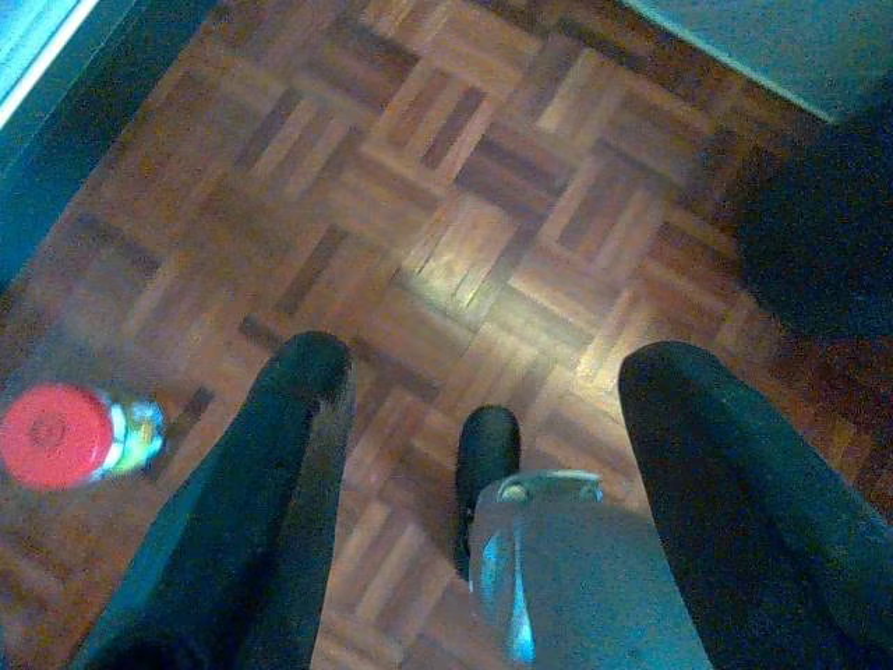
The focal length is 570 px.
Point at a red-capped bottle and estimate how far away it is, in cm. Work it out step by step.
Location: (63, 436)
Endpoints: (83, 388), (83, 482)
Size in pixels = 482 − 388 = 94 px
Real size ≈ 9.2 cm
Depth = focal length × real size ÷ size in pixels = 570 × 9.2 ÷ 94 = 55.8 cm
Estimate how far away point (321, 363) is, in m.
0.089
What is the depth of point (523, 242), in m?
0.686
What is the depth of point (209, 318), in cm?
67.7
